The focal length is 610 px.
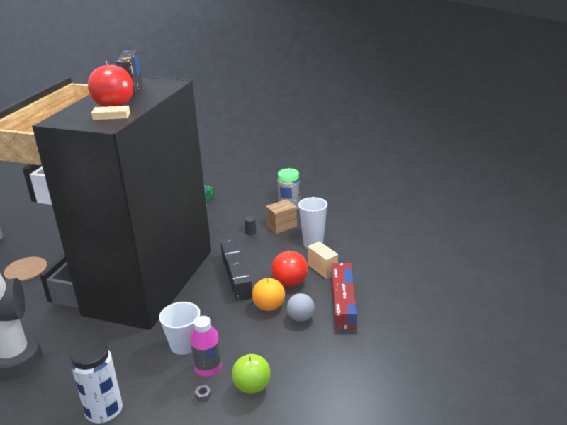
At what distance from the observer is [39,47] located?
335.4cm

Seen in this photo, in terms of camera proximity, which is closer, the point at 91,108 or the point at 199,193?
the point at 91,108

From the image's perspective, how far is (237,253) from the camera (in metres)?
1.41

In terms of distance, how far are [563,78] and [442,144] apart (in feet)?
3.00

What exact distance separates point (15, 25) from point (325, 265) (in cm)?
333.3

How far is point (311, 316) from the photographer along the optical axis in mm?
1272

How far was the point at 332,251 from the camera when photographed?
138.8 cm

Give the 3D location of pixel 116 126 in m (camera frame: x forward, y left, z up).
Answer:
(1.070, 0.295, 0.152)

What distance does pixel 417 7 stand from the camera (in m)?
3.92

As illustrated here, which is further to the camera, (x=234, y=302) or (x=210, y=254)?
(x=210, y=254)

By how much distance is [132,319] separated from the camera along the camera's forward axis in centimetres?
125.3

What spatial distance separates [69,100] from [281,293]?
2.118 ft

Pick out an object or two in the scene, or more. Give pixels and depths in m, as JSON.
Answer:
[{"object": "block", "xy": [110, 112], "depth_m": 1.097}, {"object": "box", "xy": [236, 270], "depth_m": 1.344}]

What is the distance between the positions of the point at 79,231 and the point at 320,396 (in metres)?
0.55

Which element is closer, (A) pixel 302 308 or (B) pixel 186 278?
(A) pixel 302 308

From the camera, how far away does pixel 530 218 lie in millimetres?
1587

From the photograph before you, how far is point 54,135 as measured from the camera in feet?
3.54

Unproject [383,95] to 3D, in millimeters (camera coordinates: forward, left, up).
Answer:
(2457, -404, 472)
